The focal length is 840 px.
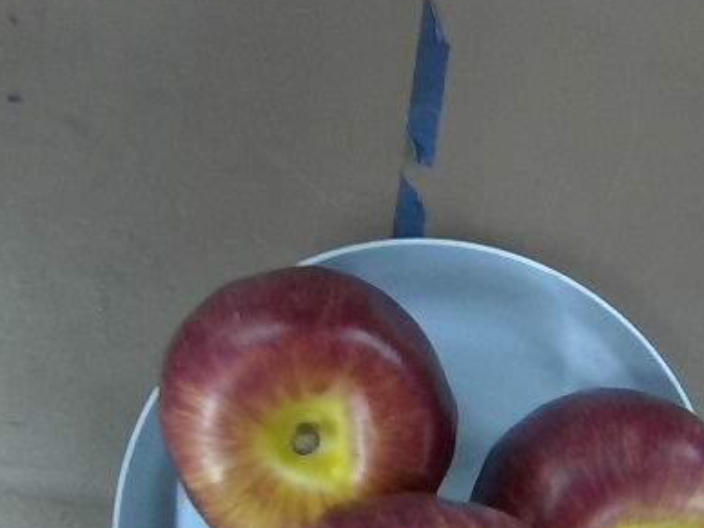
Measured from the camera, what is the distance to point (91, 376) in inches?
10.58

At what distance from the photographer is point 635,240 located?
264 millimetres

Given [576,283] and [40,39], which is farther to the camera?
[40,39]

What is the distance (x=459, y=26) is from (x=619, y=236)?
0.272 feet

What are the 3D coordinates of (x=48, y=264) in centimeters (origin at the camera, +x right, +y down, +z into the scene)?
(-9.5, 0.0, 27.0)

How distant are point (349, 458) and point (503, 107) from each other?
0.128 metres

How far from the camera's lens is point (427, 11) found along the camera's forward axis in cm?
26.8

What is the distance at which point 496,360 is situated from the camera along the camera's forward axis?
0.262 metres

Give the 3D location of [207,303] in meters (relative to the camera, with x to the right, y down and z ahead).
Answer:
(-0.036, 0.010, 0.212)

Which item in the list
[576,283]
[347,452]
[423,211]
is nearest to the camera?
[347,452]

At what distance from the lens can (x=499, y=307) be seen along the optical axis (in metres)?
0.259

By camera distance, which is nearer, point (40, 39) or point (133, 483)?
point (133, 483)

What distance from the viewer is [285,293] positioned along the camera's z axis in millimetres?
203

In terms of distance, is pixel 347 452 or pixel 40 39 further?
pixel 40 39

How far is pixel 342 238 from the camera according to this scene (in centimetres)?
26.7

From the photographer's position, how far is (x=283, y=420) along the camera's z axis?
196mm

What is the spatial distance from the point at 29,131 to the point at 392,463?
0.522 ft

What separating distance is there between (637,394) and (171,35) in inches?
6.93

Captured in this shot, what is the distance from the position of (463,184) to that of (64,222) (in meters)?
0.125

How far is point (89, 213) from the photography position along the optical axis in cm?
27.0

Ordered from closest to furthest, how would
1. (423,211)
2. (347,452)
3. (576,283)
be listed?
1. (347,452)
2. (576,283)
3. (423,211)

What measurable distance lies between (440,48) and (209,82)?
2.85 inches

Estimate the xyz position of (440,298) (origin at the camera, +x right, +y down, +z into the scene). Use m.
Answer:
(0.027, 0.011, 0.259)
